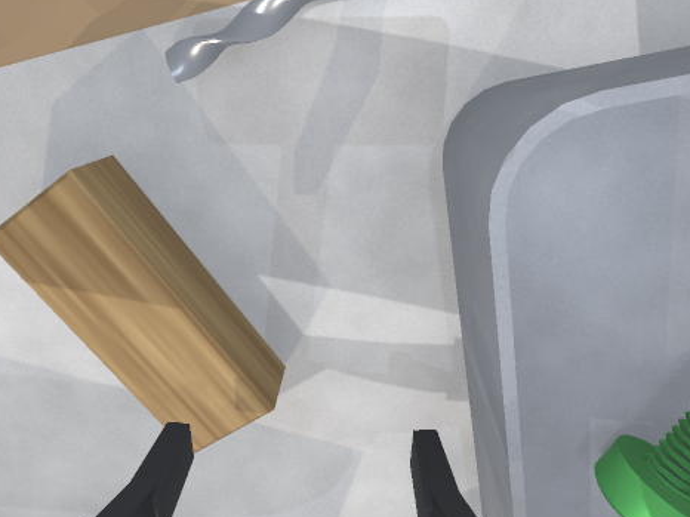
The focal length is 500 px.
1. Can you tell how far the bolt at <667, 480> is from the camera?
15.7 cm
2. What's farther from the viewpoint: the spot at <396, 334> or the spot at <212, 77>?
The spot at <396, 334>
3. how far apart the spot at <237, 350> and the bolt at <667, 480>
14.1 cm
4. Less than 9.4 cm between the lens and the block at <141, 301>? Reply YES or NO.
NO
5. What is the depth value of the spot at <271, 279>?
16.8 cm
